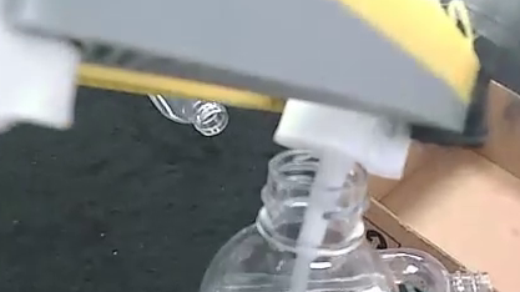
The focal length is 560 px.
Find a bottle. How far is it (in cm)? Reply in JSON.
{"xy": [208, 117], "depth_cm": 31.5}
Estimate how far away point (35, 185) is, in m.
0.27
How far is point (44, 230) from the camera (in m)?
0.25
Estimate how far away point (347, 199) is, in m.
0.11
